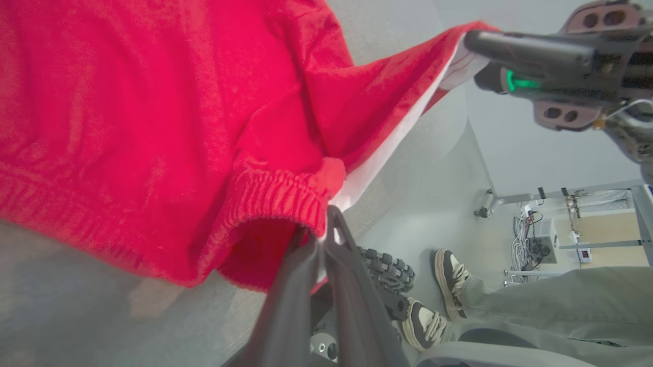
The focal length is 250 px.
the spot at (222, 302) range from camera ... 15.9 centimetres
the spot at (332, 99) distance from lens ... 18.6 centimetres
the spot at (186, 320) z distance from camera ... 14.4 centimetres
